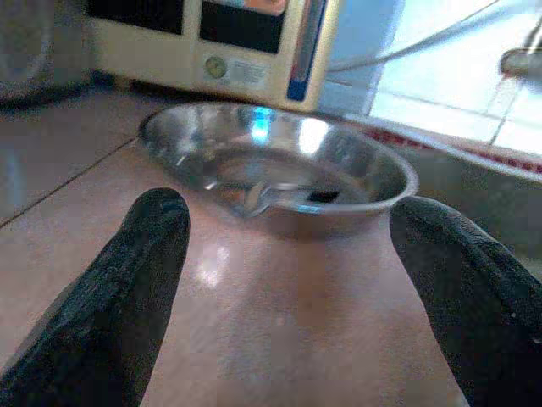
**Question:** the camera and the steel bowl seen at 279,182 more than 0.2 m apart?
Options: No | Yes
**Answer:** Yes

**Question:** Compute the norm of the vector from the surface at 125,167 to the steel bowl seen at 279,182.
Options: 0.05 m | 0.10 m | 0.18 m
**Answer:** 0.10 m

**Question:** Need to know if the surface at 69,83 is further from the camera than the surface at 375,351.
Options: Yes | No
**Answer:** Yes

**Question:** Is the camera more than 0.2 m away from the surface at 517,90?
Options: Yes | No
**Answer:** Yes

**Question:** distance from camera to the surface at 345,229?
Options: 0.18 m | 0.08 m | 0.04 m
**Answer:** 0.18 m

**Question:** What is the distance between the camera and the surface at 165,221?
Options: 0.04 m | 0.02 m | 0.08 m | 0.01 m
**Answer:** 0.08 m

**Question:** What is the distance between the camera and the surface at 125,167?
Options: 0.21 m | 0.32 m
**Answer:** 0.21 m

